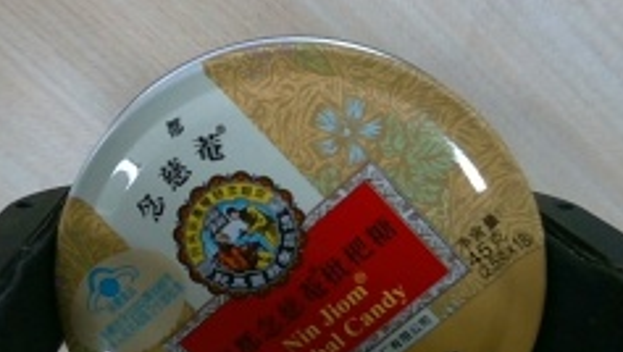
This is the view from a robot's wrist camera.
Tell me the distance from the viewpoint to the round candy tin at pixel (298, 269). Answer: 7.2 centimetres
Estimate the distance between the camera and the spot at pixel (595, 224). Answer: 8.4 centimetres
Say which is nearer to the lens: the spot at pixel (358, 216) or the spot at pixel (72, 24). Answer: The spot at pixel (358, 216)
